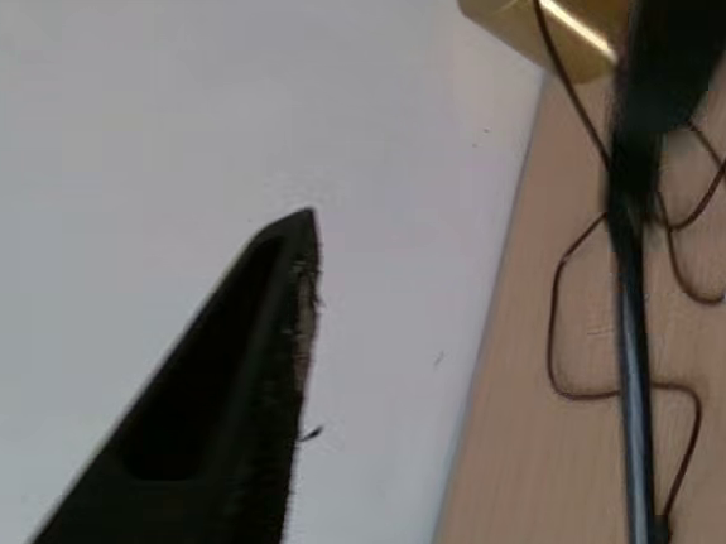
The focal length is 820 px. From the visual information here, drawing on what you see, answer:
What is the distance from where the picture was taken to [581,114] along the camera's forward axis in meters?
0.603

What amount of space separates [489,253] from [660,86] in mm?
515

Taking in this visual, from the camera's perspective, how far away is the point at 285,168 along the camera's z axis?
1.811 ft

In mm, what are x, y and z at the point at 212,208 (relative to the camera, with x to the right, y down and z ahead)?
(-91, -39, 526)

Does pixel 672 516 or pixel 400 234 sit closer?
pixel 672 516

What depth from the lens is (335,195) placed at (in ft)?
1.865

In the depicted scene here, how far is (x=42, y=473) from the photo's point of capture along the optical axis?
467 millimetres

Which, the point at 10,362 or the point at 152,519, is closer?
the point at 152,519

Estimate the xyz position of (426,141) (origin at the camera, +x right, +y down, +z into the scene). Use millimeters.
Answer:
(48, -97, 609)

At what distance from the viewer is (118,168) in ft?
1.641

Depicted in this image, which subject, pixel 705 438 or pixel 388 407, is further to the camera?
pixel 388 407

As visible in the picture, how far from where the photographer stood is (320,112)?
56.7 cm

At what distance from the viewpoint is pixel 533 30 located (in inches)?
22.88

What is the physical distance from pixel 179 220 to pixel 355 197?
4.87 inches

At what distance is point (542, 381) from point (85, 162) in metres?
0.317

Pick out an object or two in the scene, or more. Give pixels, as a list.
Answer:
- black cable (635, 466)

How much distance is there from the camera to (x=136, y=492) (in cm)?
8.0
